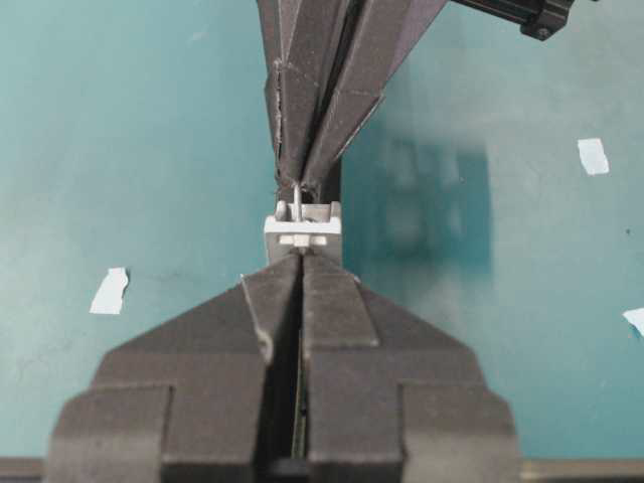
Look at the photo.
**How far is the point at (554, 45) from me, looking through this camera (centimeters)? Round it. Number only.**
29

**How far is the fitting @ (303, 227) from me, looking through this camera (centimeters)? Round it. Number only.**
17

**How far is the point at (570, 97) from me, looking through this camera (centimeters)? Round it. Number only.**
27

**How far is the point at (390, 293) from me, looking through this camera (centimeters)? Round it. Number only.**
22

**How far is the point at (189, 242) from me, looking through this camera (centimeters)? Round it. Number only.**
23

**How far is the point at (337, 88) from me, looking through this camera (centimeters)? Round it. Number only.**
15

